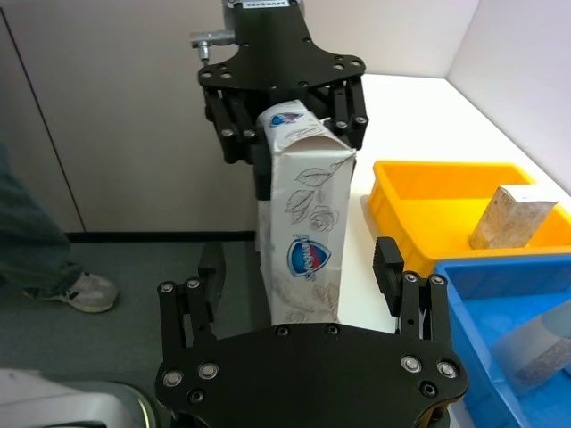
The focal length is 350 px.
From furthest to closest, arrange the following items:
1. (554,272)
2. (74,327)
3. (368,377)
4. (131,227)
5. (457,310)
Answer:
(131,227)
(74,327)
(554,272)
(457,310)
(368,377)

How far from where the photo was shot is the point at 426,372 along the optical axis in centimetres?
10.6

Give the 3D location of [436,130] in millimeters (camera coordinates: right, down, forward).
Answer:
(329, -180, 767)

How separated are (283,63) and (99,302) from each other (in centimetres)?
126.3

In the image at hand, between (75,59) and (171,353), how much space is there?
3.475ft

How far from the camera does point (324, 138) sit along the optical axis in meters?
0.140

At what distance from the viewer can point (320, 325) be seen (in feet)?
0.409

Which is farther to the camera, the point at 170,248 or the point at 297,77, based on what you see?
the point at 170,248

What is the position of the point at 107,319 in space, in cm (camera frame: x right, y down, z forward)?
(-62.1, 37.1, 120.4)

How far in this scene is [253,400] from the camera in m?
0.101

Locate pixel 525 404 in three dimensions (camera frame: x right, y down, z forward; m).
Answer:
(0.247, 0.200, 0.361)

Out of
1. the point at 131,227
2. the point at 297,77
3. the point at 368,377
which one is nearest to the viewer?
the point at 368,377

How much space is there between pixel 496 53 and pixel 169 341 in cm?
92.6

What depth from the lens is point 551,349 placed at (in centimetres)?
29.9

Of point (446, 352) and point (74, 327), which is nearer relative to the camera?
point (446, 352)

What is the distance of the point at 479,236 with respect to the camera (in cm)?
49.8

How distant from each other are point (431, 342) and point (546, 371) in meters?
0.303

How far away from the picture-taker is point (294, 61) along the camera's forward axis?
0.192 meters

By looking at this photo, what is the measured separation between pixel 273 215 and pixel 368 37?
0.907 m

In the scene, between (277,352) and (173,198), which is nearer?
(277,352)

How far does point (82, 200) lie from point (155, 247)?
1.075 feet

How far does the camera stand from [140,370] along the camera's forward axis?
108.2 centimetres

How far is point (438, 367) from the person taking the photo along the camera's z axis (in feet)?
0.358
